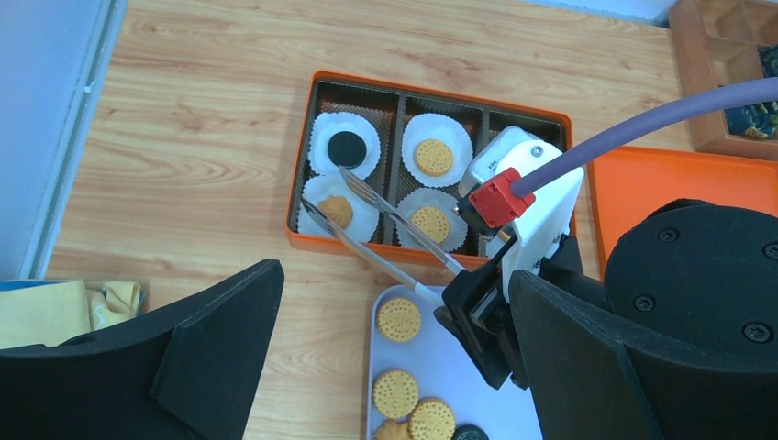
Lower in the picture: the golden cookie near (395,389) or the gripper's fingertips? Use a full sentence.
The golden cookie near (395,389) is lower in the picture.
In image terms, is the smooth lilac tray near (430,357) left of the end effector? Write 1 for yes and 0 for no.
0
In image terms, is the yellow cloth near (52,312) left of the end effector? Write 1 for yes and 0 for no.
1
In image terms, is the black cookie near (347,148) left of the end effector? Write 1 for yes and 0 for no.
1
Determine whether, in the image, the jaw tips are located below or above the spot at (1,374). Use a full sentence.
The jaw tips appear above the spot at (1,374) in the image.
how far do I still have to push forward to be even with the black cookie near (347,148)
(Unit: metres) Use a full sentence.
The fingertips would come level with the black cookie near (347,148) after a forward move of 0.288 metres.
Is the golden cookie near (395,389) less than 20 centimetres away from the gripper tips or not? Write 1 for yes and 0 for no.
0
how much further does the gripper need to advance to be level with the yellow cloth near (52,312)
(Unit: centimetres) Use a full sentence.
The forward offset of the yellow cloth near (52,312) from the gripper's fingertips along the gripper's pointing direction is 7.6 centimetres.
